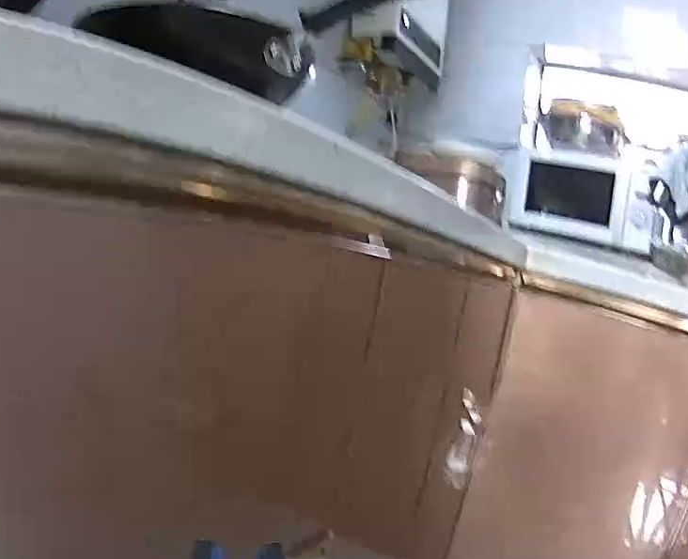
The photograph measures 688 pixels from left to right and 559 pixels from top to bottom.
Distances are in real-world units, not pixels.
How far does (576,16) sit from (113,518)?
185.1 cm

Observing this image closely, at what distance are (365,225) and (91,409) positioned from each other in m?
0.304

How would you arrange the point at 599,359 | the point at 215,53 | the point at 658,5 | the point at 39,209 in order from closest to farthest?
1. the point at 39,209
2. the point at 215,53
3. the point at 599,359
4. the point at 658,5

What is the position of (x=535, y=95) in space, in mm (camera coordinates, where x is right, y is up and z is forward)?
(594, 580, 1660)

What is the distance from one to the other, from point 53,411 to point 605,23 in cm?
184.8

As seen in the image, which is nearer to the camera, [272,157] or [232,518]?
[272,157]

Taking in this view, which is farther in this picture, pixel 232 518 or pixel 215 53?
pixel 215 53

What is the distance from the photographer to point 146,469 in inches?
13.61

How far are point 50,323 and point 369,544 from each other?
1.935 feet

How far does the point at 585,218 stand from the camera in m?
1.525

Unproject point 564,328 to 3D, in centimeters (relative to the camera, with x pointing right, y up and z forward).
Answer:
(42.2, -7.5, 105.3)

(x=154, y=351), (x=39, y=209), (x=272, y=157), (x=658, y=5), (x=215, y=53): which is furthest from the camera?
(x=658, y=5)

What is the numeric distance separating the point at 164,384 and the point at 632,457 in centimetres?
94.0

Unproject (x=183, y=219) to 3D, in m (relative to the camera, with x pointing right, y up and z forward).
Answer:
(-0.095, 0.038, 0.340)

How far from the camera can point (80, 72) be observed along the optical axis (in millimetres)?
250

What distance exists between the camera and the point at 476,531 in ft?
3.643

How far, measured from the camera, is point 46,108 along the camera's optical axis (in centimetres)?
23.9

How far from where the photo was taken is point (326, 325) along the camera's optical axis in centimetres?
50.6

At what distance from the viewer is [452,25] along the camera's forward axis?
1.742m

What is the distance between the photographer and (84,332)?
0.289 meters

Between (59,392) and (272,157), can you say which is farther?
(272,157)

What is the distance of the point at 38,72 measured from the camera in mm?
230

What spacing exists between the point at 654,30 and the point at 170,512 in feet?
6.033
